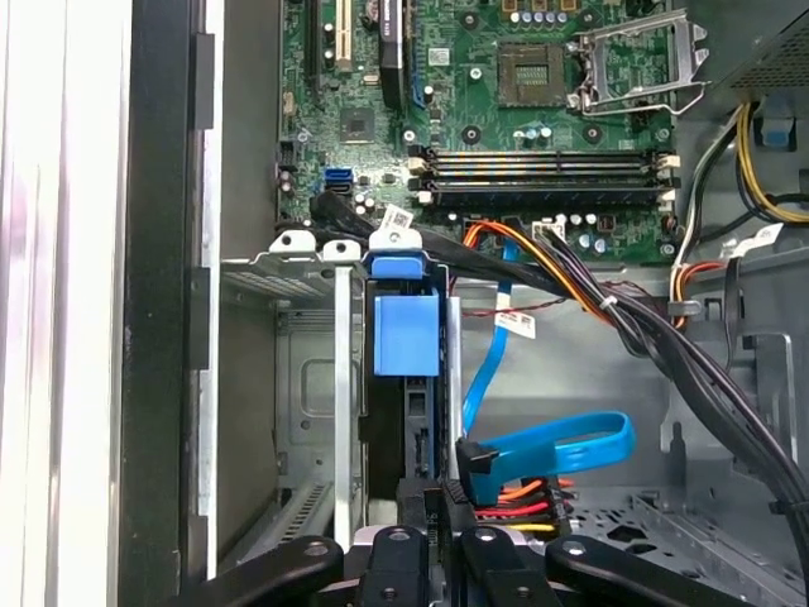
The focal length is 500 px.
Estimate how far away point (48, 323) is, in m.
0.33
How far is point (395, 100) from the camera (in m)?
0.28
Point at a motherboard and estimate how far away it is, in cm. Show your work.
Pixel: (439, 110)
Edge pixels: (282, 132), (673, 132)
Span in the image = 673 - 282 = 391 px
Actual span ≈ 24.2 cm
Depth = focal length × actual span / span in the image = 500 × 24.2 / 391 = 30.9 cm
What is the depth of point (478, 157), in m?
0.30
